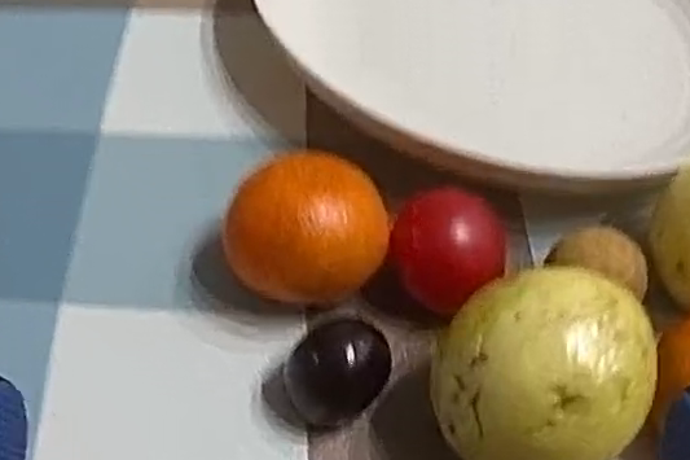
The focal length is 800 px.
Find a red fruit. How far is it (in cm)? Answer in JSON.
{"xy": [444, 235], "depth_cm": 19.6}
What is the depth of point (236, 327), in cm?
20.3
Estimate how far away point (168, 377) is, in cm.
19.1
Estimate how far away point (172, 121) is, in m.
0.254
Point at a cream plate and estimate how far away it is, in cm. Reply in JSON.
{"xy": [502, 18], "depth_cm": 30.1}
